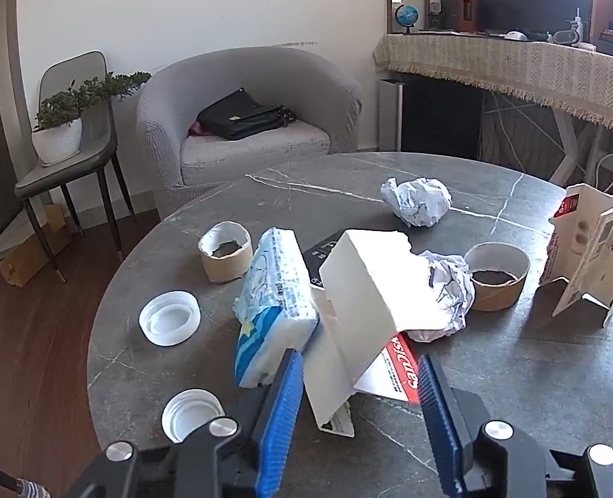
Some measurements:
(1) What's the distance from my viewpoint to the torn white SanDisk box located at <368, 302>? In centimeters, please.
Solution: Estimated at 13.2 cm.
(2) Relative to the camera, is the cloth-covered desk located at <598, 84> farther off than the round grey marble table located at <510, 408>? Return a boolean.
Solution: true
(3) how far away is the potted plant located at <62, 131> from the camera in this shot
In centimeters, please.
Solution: Depth: 106.1 cm.
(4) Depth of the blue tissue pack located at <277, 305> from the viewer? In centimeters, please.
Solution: Looks like 15.3 cm.
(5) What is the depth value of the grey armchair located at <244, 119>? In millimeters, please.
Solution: The camera is 1197 mm from the grey armchair located at <244, 119>.
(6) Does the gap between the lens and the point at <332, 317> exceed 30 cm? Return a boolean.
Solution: false
